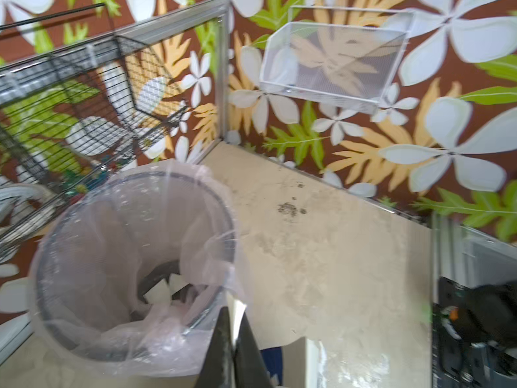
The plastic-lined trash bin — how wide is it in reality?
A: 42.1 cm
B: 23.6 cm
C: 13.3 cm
B: 23.6 cm
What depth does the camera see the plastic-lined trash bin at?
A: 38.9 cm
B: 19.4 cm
A: 38.9 cm
